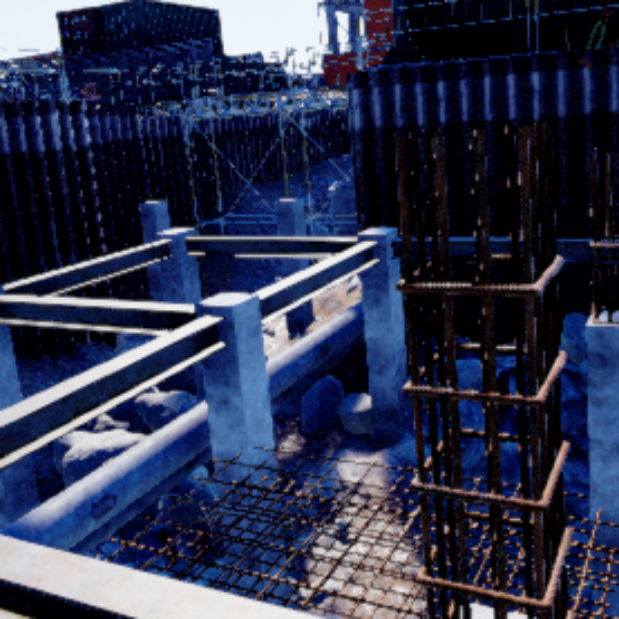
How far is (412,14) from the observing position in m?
16.2

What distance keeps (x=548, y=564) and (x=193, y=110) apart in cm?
2654

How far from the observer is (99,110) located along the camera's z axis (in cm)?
2539

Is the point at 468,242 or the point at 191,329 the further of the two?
the point at 468,242

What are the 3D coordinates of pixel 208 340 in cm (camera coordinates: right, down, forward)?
(-125, 35, 945)

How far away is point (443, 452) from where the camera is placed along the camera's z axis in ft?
10.1

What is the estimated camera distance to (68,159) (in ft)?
63.2

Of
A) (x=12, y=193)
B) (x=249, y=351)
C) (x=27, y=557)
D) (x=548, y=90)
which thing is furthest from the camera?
(x=12, y=193)

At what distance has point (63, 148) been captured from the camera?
1914 cm

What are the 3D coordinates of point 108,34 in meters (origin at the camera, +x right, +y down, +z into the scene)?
(-9.83, -13.73, 35.11)

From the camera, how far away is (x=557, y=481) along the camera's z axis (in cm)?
274

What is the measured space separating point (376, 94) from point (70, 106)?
8846 millimetres

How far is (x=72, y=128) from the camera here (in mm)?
19393

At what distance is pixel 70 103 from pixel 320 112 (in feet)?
70.3

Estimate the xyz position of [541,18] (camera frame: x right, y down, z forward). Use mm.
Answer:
(5015, -6276, 14418)

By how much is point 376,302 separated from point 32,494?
22.8 feet

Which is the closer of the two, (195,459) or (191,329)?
(191,329)

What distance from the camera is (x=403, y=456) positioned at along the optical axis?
13.5 metres

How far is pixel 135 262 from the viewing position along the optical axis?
15.3 m

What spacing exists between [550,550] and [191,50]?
31618 millimetres

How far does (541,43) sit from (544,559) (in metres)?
14.3

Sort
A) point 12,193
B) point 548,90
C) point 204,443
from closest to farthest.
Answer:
1. point 204,443
2. point 548,90
3. point 12,193

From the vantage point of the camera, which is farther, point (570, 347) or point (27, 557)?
point (570, 347)
